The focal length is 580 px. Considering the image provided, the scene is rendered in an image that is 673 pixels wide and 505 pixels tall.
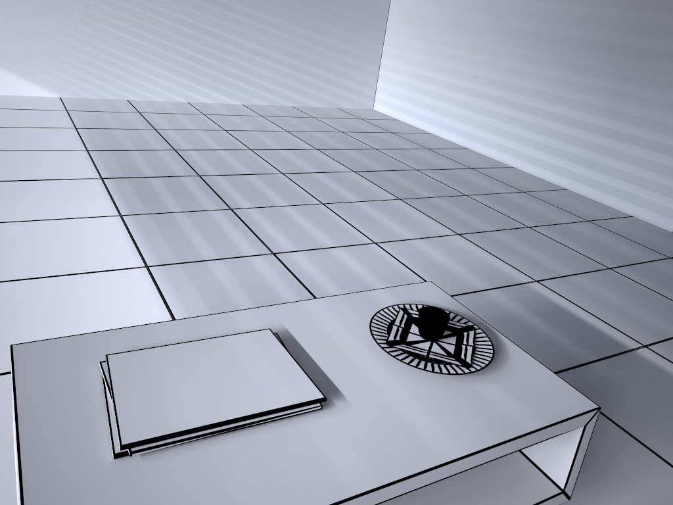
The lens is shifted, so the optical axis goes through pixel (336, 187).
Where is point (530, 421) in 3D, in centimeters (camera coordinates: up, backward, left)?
(-52, -128, -43)

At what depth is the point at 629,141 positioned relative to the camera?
14.2ft

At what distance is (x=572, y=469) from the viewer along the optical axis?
4.61 ft

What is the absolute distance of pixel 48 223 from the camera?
2.81 metres

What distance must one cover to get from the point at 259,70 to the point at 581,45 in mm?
3267

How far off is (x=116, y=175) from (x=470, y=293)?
2254 millimetres

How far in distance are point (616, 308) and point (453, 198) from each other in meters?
1.52

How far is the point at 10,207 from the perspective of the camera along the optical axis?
2921 mm

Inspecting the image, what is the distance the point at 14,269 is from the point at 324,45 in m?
4.82

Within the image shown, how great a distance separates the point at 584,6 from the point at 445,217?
2.27 metres

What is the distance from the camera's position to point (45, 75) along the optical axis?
5307 millimetres

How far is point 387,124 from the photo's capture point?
6.41 metres

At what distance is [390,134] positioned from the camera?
19.4 feet

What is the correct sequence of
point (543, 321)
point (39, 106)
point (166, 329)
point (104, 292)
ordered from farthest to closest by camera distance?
1. point (39, 106)
2. point (543, 321)
3. point (104, 292)
4. point (166, 329)

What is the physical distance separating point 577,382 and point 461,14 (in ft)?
14.6

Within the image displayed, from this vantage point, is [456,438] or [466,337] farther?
[466,337]

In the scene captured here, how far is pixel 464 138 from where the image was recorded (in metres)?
5.84

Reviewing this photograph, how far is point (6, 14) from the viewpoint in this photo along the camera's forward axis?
197 inches

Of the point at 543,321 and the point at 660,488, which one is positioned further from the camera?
the point at 543,321

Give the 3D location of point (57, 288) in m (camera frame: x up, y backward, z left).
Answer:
(-0.39, -2.26, 1.09)

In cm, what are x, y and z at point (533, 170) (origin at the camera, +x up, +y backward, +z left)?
(15, -511, -174)

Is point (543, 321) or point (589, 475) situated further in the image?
point (543, 321)

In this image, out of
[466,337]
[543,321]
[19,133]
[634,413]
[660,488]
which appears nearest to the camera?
[466,337]
